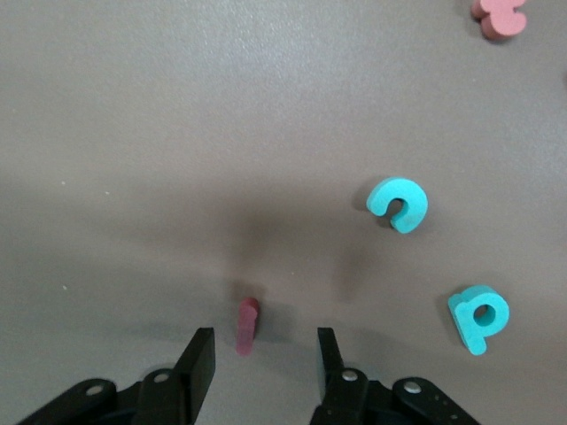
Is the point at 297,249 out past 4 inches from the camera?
Yes

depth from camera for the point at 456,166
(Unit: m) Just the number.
0.151

